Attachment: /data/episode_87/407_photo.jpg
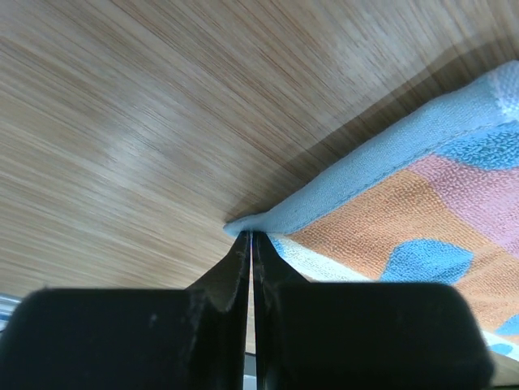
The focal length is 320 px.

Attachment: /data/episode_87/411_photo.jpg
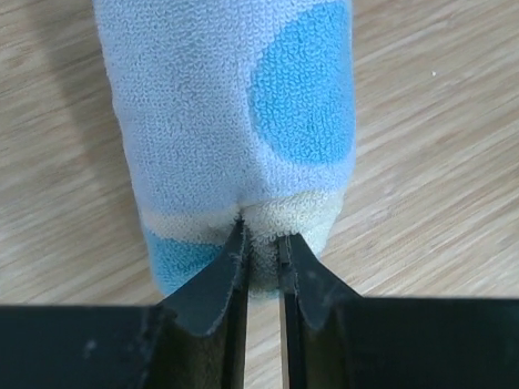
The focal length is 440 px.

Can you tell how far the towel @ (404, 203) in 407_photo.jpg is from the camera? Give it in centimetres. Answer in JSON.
{"result_cm": 13.0}

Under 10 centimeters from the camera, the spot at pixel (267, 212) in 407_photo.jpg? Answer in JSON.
{"result": false}

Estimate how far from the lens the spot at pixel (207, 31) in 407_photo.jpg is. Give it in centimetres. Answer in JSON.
{"result_cm": 7.8}

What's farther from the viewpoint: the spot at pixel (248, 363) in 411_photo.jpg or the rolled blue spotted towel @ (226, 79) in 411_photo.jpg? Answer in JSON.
{"result": "spot at pixel (248, 363) in 411_photo.jpg"}

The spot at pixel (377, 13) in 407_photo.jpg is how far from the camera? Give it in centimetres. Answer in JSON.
{"result_cm": 7.3}

